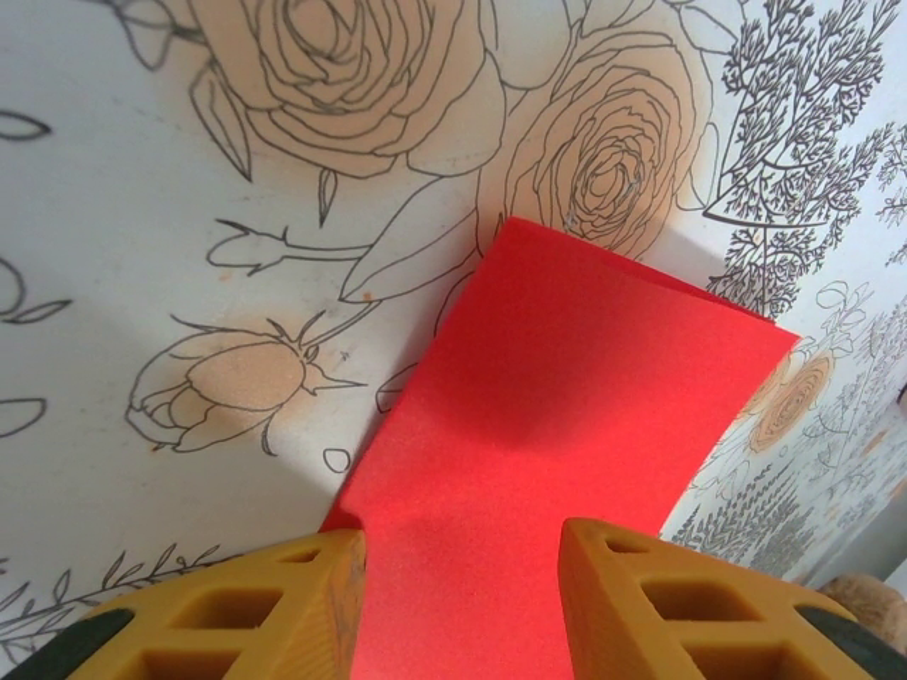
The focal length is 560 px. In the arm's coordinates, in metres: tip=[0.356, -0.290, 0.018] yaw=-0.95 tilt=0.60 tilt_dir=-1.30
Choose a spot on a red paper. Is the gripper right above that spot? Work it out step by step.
Red paper: pixel (581, 381)
Where the gripper would land: (435, 515)
Offset right in the image ≈ 0.029 m
Offset up in the image ≈ 0.020 m
Image right, in the arm's axes = (cos(yaw), sin(yaw)) = (cos(-0.95), sin(-0.95)) = (0.582, -0.813)
Image up, in the arm's axes = (-sin(yaw), cos(yaw)) = (0.813, 0.582)
Move = offset right × image right + offset up × image up = 0.029 × (0.582, -0.813) + 0.020 × (0.813, 0.582) = (0.033, -0.012) m
Goal = tip + move = (0.356, -0.290) + (0.033, -0.012) = (0.389, -0.302) m
Distance to move = √(0.033² + (-0.012)²) = 0.035 m
Lined up (within 0.02 m)? 0.035 ≥ 0.02, so no
